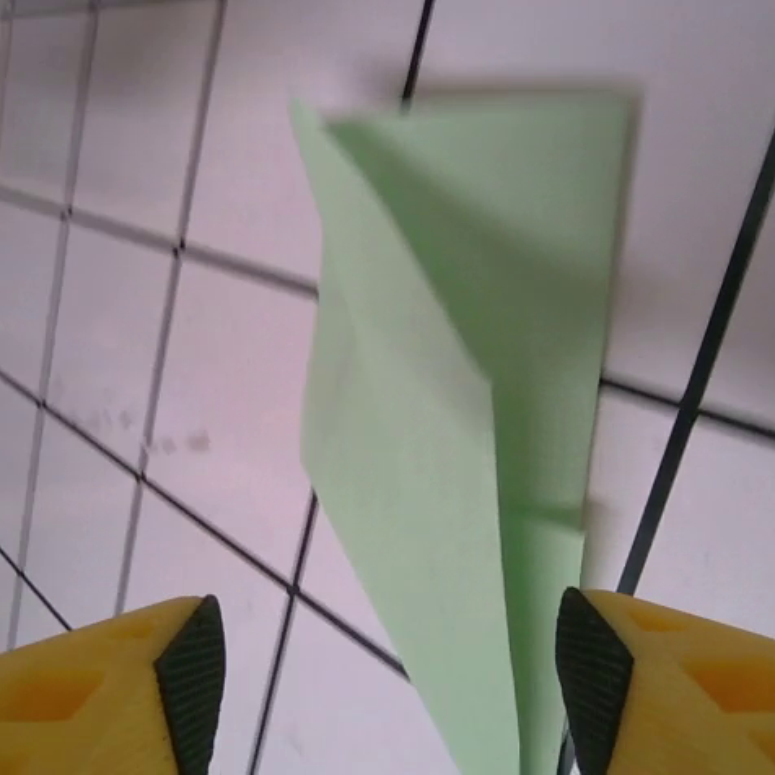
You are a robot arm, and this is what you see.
distance gripper fingertips→the paper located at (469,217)? A rough figure will do.
Answer:
The gap from the gripper tips to the paper is around 118 mm.
